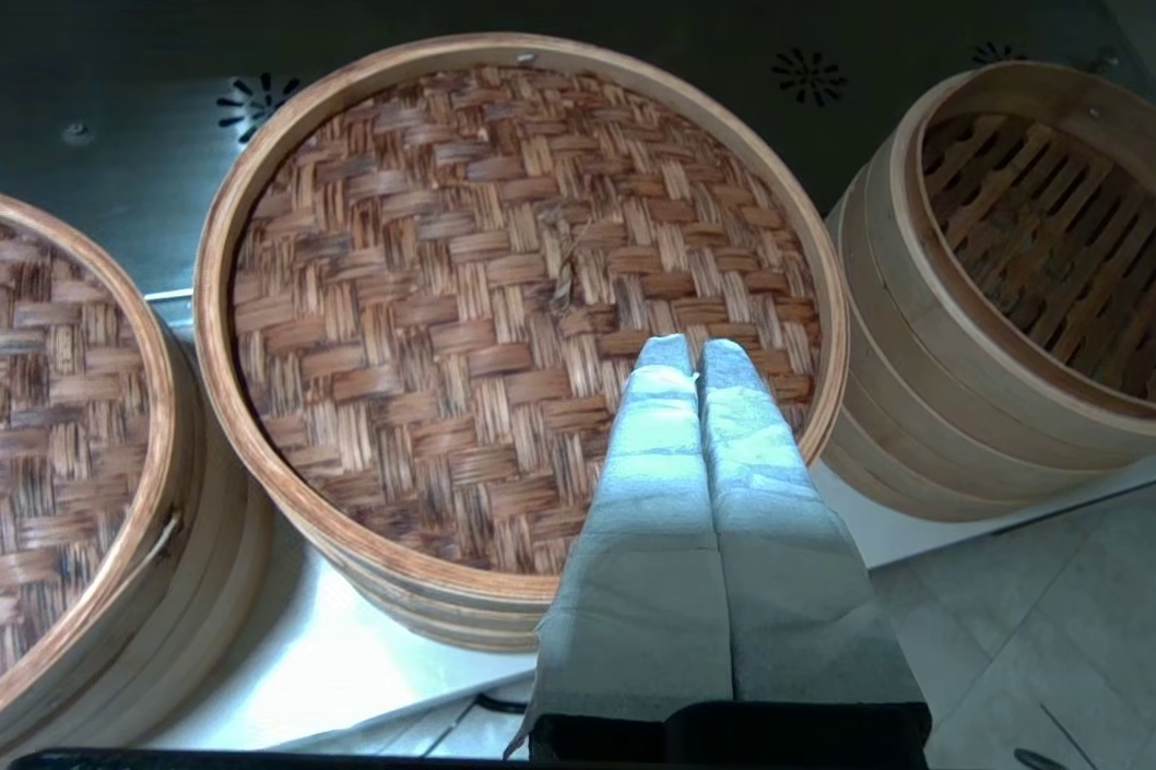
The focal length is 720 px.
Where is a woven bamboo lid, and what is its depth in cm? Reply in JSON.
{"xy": [500, 209], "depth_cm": 29.9}
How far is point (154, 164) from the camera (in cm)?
52.1
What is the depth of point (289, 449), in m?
0.255
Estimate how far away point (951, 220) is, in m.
0.430
